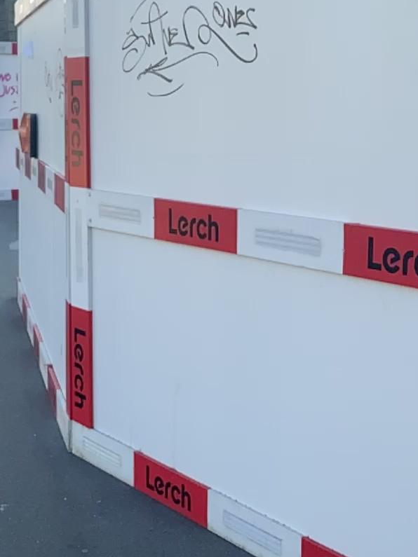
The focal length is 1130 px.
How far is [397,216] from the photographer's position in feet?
10.0

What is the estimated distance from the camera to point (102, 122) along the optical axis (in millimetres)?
4221

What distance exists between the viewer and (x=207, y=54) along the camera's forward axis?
12.0ft

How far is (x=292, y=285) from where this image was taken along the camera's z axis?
3434mm

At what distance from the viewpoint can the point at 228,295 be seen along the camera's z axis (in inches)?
145

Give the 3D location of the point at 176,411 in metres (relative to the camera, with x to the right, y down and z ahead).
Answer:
(-0.12, 0.48, 4.04)

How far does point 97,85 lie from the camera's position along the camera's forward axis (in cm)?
421

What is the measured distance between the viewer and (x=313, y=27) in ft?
10.6

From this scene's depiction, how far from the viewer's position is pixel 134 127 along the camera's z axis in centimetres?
406

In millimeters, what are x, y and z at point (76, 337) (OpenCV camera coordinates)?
(-539, 241, 4549)

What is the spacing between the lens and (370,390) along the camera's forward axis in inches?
126

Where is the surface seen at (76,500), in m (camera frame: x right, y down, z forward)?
(-0.49, 0.82, 4.13)
